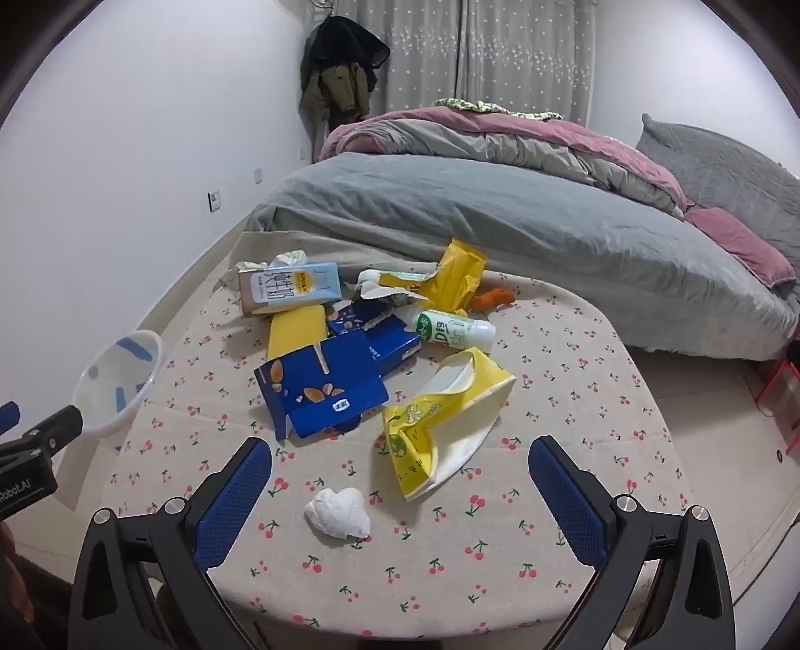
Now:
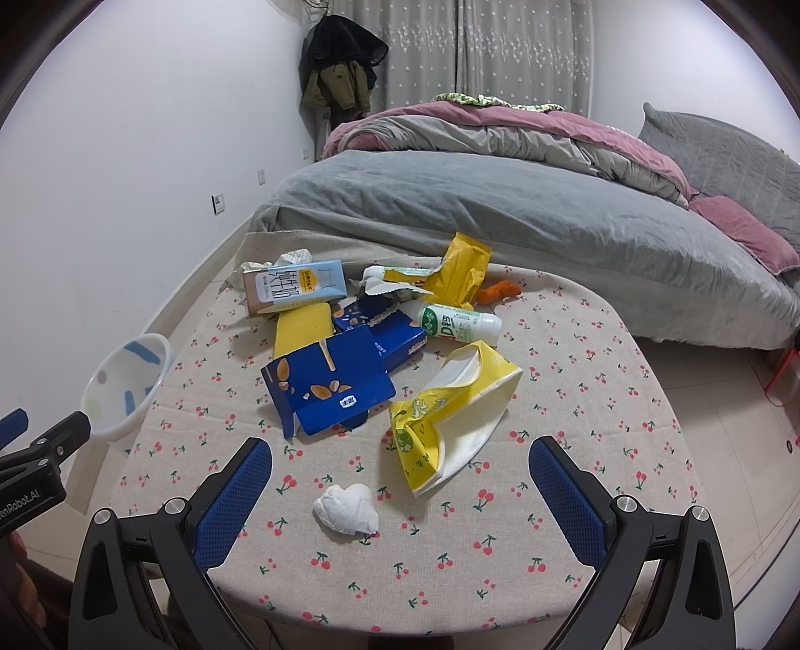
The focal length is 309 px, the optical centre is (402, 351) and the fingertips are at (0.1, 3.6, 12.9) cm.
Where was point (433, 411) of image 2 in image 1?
[427, 416]
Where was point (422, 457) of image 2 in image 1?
[416, 462]
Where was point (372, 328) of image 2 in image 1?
[366, 332]
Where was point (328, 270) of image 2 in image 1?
[324, 273]
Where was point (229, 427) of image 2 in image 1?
[221, 427]
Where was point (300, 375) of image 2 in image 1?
[294, 378]
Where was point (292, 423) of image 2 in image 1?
[285, 426]
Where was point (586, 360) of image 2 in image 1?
[578, 369]
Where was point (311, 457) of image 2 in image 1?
[303, 460]
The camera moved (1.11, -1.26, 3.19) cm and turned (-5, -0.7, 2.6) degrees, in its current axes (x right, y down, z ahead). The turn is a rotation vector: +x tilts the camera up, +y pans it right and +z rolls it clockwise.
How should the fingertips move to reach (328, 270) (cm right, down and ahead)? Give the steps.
Same point in image 1: (324, 273)
Lens distortion: too large to triangulate
Estimated depth ≈ 33.8 cm
Right of the camera ≈ -8.4 cm
Down from the camera ≈ -9.2 cm
From the fingertips = (right, down, depth) - fingertips = (-8.4, -9.2, 33.8) - (0.1, 3.6, 12.9) = (-8.5, -12.8, 20.9) cm
Is that point where the fingertips would close? no
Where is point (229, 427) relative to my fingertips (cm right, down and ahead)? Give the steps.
Same point in image 1: (221, 427)
Lens distortion: too large to triangulate
Estimated depth ≈ 24.6 cm
Right of the camera ≈ -15.9 cm
Down from the camera ≈ 7.0 cm
From the fingertips = (right, down, depth) - fingertips = (-15.9, 7.0, 24.6) - (0.1, 3.6, 12.9) = (-16.0, 3.4, 11.7) cm
Is that point where the fingertips would close? no
